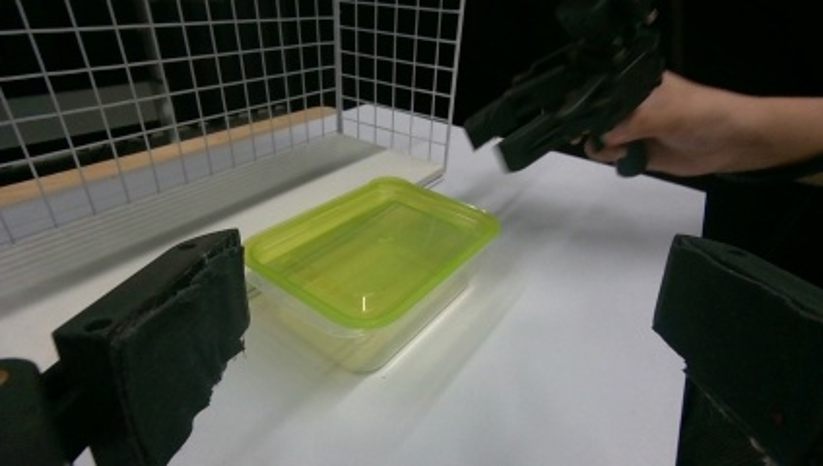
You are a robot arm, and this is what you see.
- Looking at the picture, what's the actual width of the container (millimeters)?
- Edge to edge, the container spans 141 mm.
- What's the z-distance of the container from the camera (millimeters)?
- The distance from the camera to the container is 287 mm.
